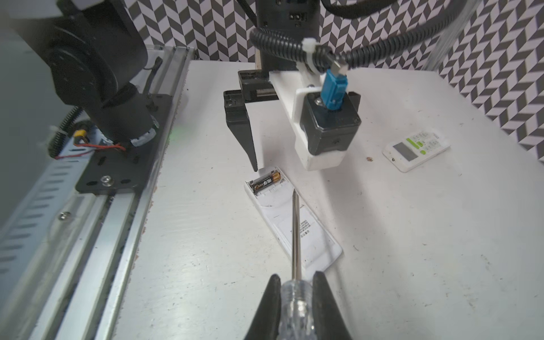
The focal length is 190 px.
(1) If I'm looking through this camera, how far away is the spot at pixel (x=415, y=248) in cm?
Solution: roughly 23.9cm
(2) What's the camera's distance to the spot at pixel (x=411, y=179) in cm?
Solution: roughly 31.2cm
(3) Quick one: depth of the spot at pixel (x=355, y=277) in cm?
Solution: roughly 21.0cm
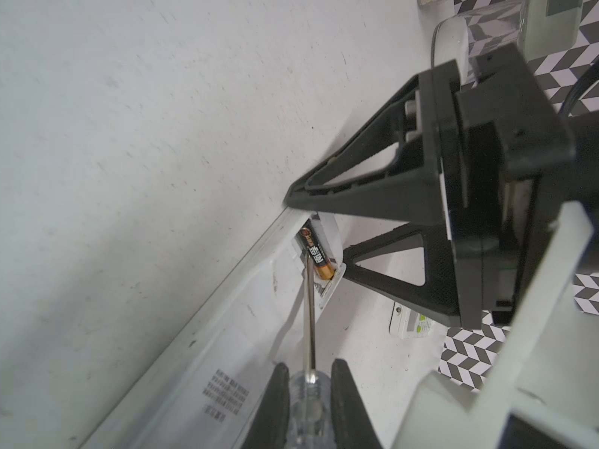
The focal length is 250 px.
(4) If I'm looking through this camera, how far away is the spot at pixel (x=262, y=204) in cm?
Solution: roughly 12.4cm
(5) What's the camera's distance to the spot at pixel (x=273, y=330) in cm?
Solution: roughly 12.0cm
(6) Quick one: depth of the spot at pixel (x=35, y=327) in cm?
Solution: roughly 6.8cm
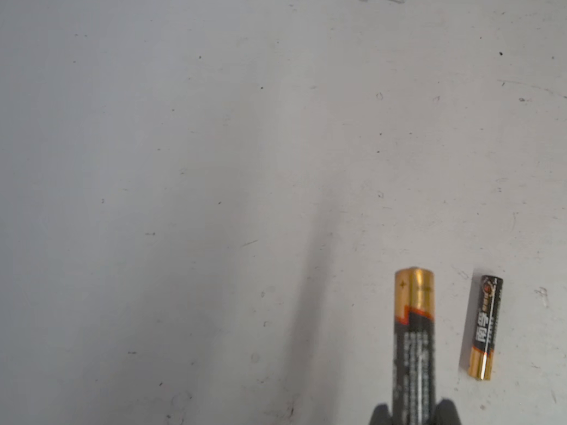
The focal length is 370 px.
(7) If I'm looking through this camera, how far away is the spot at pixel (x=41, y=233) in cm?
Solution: roughly 27.0cm
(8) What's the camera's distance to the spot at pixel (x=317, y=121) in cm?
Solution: roughly 21.2cm
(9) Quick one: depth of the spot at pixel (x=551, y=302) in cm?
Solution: roughly 14.1cm
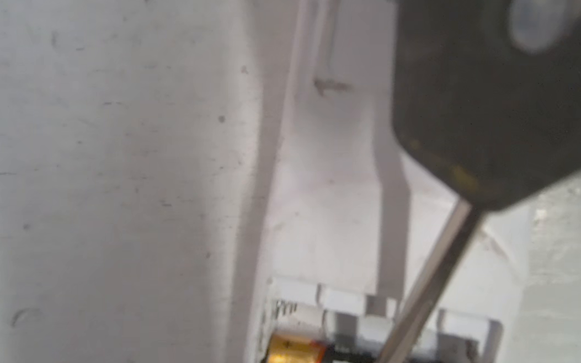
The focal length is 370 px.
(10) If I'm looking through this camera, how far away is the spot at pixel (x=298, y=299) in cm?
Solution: roughly 7.3cm
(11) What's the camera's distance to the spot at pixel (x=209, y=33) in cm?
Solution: roughly 8.7cm
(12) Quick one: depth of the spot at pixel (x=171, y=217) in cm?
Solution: roughly 9.6cm
